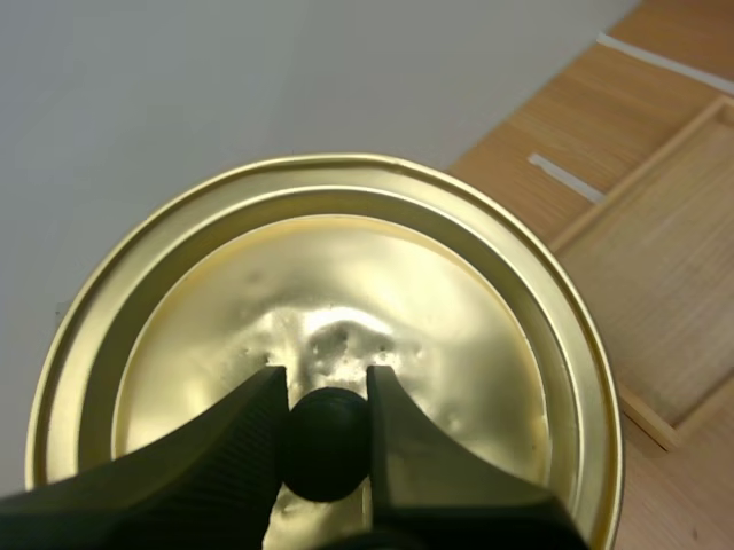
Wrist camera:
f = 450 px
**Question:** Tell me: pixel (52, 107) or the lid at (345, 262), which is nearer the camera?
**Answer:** The lid at (345, 262)

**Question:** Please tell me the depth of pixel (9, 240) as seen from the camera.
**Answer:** 25.6 cm

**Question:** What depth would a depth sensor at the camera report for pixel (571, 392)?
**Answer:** 13.5 cm

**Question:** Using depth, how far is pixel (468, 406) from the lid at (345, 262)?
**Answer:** 6.1 cm

